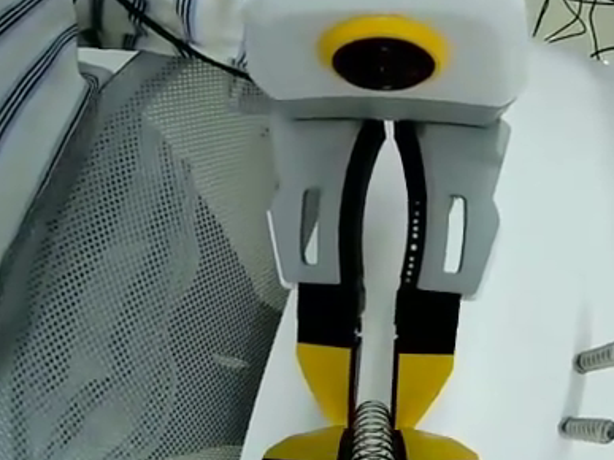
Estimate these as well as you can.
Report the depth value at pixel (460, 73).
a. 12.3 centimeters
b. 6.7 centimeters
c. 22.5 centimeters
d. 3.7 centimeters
b.
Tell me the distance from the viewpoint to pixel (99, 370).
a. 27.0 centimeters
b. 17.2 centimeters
b.
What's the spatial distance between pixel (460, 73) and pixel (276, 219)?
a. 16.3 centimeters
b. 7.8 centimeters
b.
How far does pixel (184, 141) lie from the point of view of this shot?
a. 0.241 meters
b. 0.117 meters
a.
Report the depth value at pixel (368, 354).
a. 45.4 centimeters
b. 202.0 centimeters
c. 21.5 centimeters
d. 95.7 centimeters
c.
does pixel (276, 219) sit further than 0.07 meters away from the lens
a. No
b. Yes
b.
